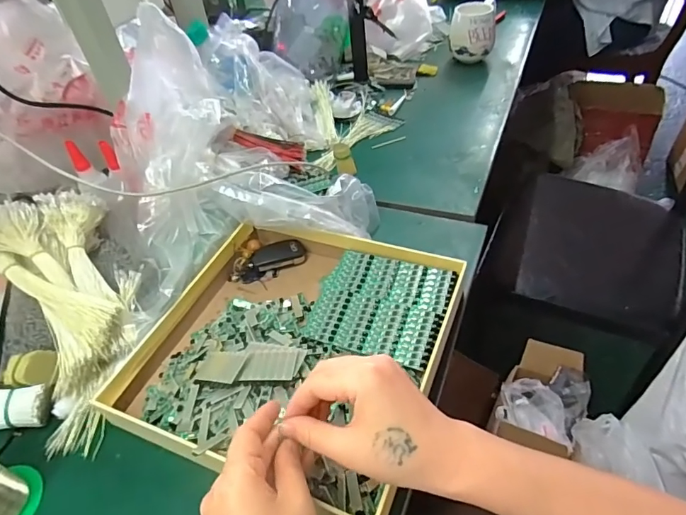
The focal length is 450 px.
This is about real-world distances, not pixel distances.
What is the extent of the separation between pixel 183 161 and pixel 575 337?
127.8 cm

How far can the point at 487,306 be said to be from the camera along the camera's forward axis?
1096mm

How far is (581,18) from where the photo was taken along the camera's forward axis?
1489mm

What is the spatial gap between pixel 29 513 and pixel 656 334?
993 mm

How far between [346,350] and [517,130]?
1.595 metres

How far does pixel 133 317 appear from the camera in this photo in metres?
0.473

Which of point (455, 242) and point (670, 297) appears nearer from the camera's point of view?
point (455, 242)

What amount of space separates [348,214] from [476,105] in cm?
38.9

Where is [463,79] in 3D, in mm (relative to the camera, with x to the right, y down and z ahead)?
(238, -351, 892)

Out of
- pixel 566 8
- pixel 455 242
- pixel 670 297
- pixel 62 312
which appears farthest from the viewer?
pixel 566 8

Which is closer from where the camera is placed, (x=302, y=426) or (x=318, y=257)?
(x=302, y=426)

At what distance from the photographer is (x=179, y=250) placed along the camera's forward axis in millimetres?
512

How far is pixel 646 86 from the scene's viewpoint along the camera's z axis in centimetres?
153.1

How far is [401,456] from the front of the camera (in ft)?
0.890

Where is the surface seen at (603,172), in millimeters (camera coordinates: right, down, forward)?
(936, -304, 1603)

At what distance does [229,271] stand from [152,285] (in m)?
0.092

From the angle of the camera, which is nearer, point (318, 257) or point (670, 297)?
point (318, 257)

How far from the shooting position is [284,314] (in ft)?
1.638

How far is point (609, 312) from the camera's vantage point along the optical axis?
898mm

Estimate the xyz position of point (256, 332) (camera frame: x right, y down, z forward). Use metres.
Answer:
(-0.092, 0.080, 0.477)

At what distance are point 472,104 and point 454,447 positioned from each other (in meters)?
0.674

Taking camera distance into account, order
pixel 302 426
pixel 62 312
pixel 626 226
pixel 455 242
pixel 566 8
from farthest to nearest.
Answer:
1. pixel 566 8
2. pixel 626 226
3. pixel 455 242
4. pixel 62 312
5. pixel 302 426

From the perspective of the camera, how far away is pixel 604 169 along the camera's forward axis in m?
1.601
